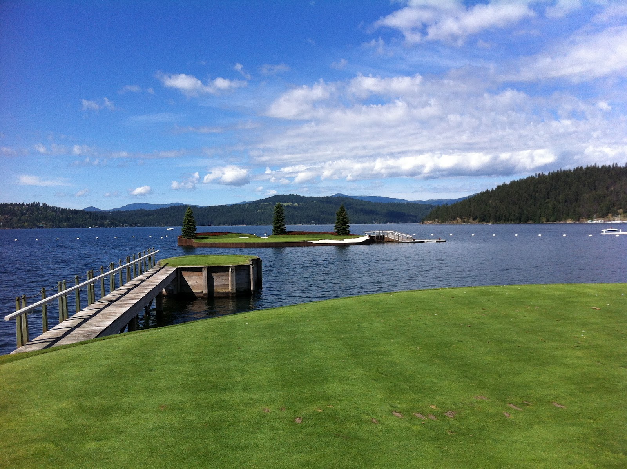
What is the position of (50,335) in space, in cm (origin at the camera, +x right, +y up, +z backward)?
(-856, -328, -1338)

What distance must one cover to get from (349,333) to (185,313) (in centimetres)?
1916

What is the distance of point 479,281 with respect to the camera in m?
40.9

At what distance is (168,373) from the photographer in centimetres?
891

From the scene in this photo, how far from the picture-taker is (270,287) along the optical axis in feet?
125

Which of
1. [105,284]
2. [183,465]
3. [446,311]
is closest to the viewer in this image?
[183,465]

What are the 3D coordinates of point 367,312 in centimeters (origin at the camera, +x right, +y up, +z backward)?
(197, -281, -1488)

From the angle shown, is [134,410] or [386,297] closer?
[134,410]

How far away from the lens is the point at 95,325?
49.5 ft

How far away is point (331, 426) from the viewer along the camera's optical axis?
22.0 ft

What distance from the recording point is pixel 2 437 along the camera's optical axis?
6.08 m

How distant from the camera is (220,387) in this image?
8109mm

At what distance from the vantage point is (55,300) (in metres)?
34.9

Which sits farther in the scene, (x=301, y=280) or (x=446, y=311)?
(x=301, y=280)

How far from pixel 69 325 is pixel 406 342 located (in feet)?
39.0

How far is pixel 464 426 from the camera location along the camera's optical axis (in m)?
6.79

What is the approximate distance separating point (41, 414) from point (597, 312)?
15.7 meters

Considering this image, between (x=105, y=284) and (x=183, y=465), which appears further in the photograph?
(x=105, y=284)

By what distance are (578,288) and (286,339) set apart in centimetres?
1371

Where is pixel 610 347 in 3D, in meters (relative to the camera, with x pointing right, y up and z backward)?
(7.57, -2.87, -10.45)

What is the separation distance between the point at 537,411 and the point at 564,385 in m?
1.50

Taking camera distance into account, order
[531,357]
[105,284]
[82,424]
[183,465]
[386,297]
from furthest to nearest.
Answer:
[105,284] > [386,297] > [531,357] > [82,424] > [183,465]

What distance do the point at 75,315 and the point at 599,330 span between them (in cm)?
1886
